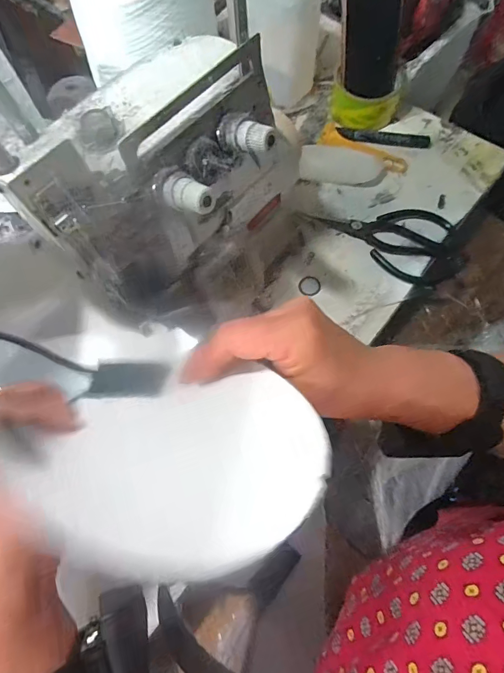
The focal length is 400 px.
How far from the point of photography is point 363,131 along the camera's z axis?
1.690 ft

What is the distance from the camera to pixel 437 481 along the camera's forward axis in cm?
42.7

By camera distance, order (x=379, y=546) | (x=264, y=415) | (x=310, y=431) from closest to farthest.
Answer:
(x=310, y=431), (x=264, y=415), (x=379, y=546)

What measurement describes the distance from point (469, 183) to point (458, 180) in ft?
0.044

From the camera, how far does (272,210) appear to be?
0.403m

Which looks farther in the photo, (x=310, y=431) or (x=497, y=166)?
(x=497, y=166)

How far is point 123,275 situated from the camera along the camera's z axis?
29.7 centimetres

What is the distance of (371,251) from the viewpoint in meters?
0.467

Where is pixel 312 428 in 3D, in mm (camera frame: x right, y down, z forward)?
(30, 47, 200)

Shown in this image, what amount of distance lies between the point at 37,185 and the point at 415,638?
13.03 inches

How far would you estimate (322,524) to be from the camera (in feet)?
1.332

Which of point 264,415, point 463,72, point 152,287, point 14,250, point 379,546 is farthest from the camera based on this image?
point 463,72

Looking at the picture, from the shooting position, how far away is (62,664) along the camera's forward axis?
0.231 metres

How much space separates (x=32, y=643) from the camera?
0.224 m

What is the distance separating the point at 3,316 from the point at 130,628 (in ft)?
0.768

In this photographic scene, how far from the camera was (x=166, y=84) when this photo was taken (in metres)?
0.288

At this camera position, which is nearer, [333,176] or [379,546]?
[379,546]

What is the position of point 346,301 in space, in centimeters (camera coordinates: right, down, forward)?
(10.9, -4.0, 45.2)

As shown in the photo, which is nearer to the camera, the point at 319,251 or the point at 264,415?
the point at 264,415

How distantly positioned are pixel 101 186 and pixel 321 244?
28.6cm

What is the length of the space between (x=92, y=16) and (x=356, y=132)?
34.3cm

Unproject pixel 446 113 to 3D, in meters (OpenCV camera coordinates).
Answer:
(0.298, -0.340, 0.604)

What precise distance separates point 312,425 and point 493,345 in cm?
38.7
